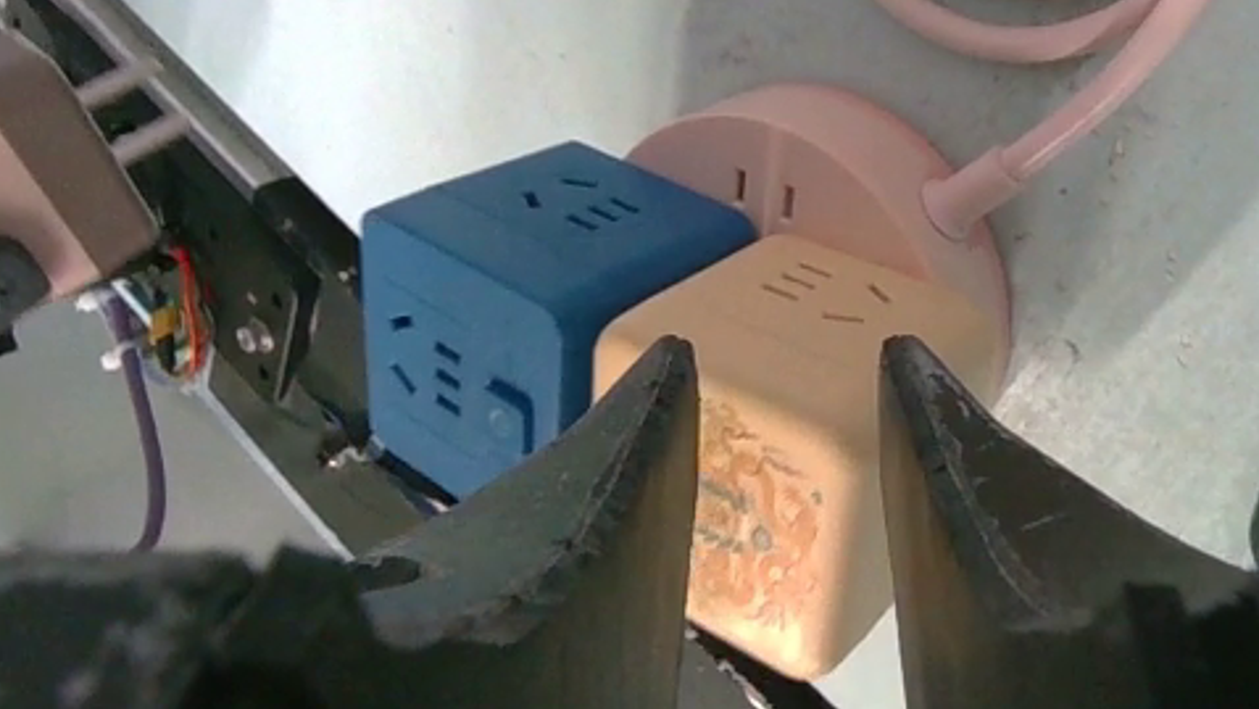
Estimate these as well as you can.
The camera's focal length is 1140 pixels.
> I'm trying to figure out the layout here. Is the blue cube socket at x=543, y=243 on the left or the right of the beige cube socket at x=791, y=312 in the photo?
left
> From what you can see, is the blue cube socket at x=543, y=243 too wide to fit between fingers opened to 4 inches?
No.
